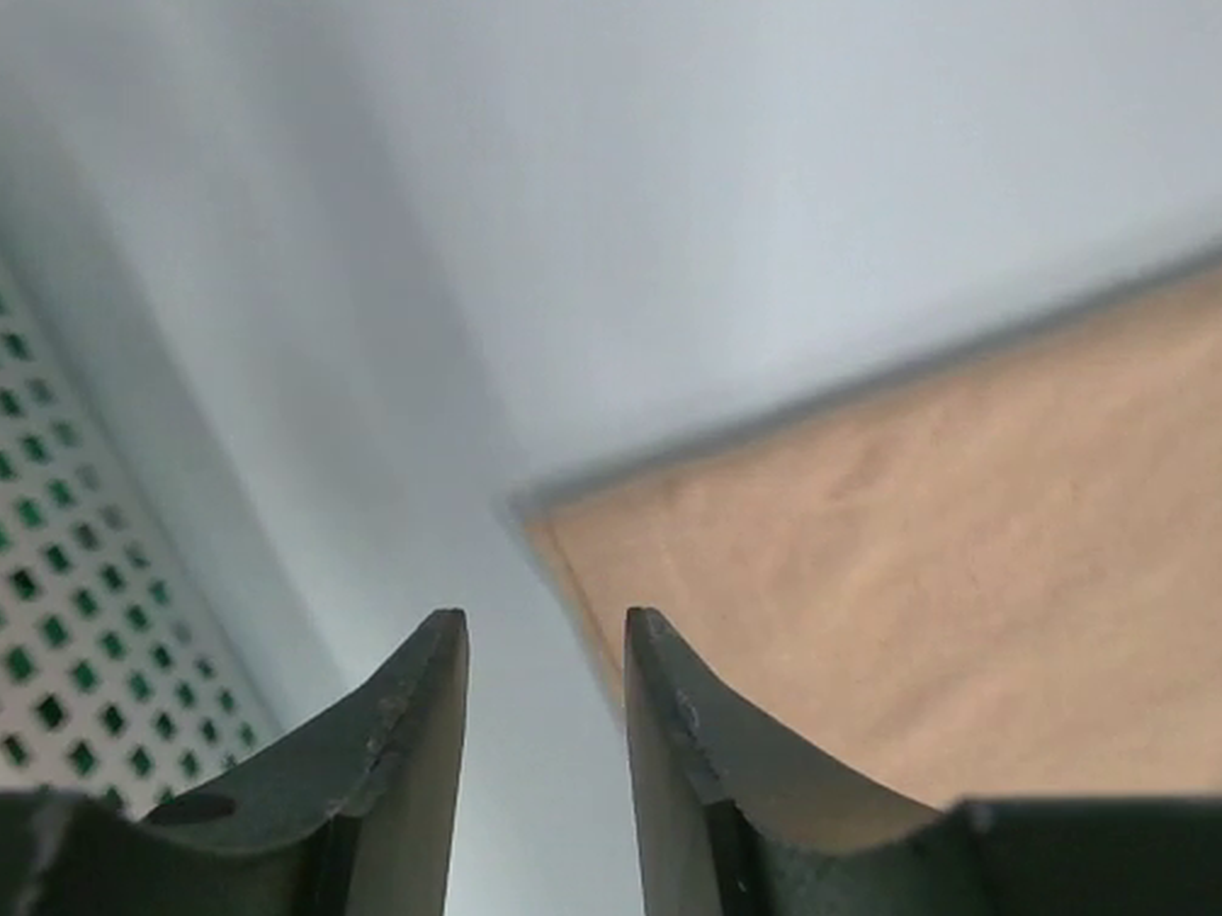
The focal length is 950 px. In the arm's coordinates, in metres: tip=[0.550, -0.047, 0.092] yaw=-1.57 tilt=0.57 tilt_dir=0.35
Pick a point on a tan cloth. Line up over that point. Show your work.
Tan cloth: at (1021, 572)
Spot straight below the gripper: (609, 499)
Gap right in the image ≈ 0.088 m
Gap up in the image ≈ -0.012 m
Image right, in the arm's axes = (cos(yaw), sin(yaw)) = (cos(-1.57), sin(-1.57)) = (0.001, -1.000)
Image up, in the arm's axes = (-sin(yaw), cos(yaw)) = (1.000, 0.001)
Move = gap right × image right + gap up × image up = 0.088 × (0.001, -1.000) + (-0.012) × (1.000, 0.001) = (-0.012, -0.088) m
Goal = tip + move = (0.550, -0.047) + (-0.012, -0.088) = (0.538, -0.135) m
Length of the move = √((-0.012)² + (-0.088)²) = 0.089 m
Lined up already (within 0.02 m)? 0.089 ≥ 0.02, so no
